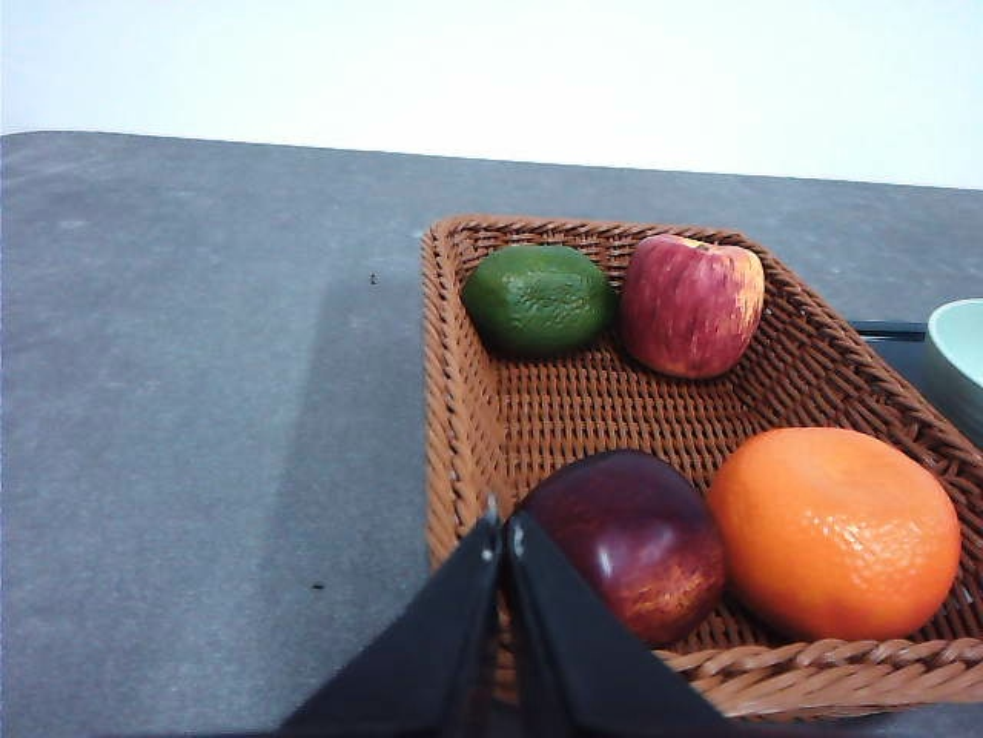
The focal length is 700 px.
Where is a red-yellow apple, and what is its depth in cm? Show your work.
Position in the image: (691, 292)
Edge pixels: (622, 296), (757, 320)
Apparent size = sqrt((757 - 622)^2 + (320 - 296)^2) = 137 px
True size ≈ 6.6 cm
Distance = focal length * true size / apparent size = 700 * 6.6 / 137 = 33.7 cm
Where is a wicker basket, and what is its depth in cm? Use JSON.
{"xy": [507, 422], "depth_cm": 32.8}
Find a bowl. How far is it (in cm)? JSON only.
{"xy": [960, 339], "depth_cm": 36.6}
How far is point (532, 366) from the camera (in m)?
0.369
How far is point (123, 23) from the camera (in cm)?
61.8
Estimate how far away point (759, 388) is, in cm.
35.4
